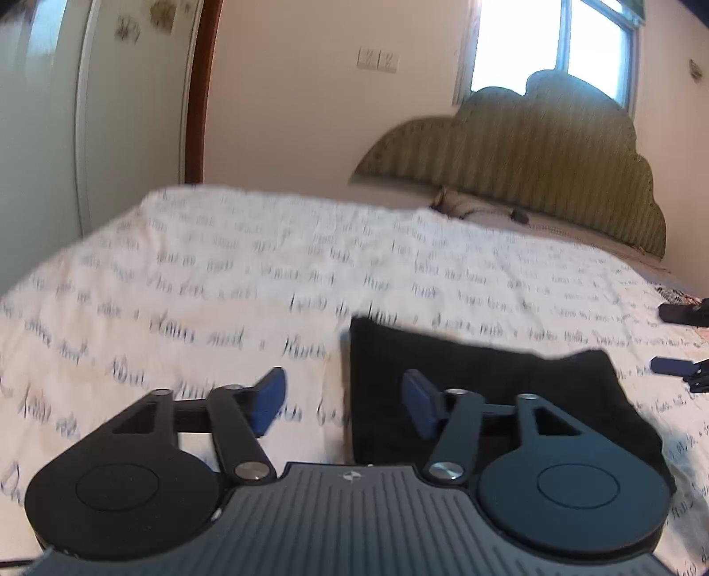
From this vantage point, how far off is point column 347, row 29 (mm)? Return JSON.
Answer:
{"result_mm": 1060}
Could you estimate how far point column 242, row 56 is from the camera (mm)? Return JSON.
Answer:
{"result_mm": 1108}
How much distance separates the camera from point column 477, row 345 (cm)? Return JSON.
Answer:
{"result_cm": 27.4}
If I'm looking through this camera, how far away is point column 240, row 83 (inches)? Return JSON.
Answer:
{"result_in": 46.3}
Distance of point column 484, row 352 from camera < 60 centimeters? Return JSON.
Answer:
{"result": true}
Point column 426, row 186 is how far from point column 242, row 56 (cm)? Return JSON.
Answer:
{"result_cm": 104.2}
